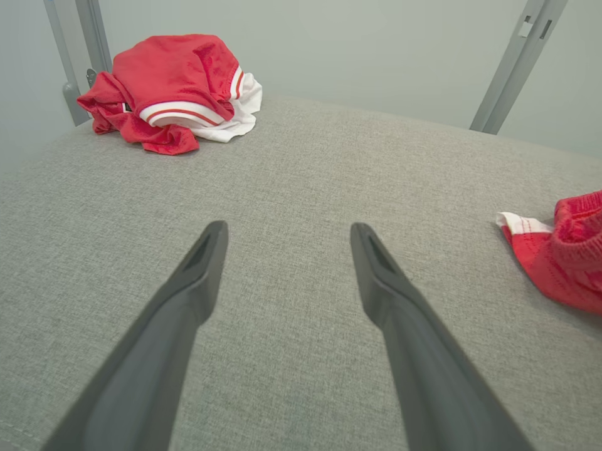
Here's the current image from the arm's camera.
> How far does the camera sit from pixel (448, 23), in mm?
625 mm
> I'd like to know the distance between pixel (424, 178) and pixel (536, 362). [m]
0.177 m
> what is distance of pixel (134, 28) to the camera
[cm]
73.3 cm
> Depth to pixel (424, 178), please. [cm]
30.8 cm
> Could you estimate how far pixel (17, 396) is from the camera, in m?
0.152 m
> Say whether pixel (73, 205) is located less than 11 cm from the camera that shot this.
no
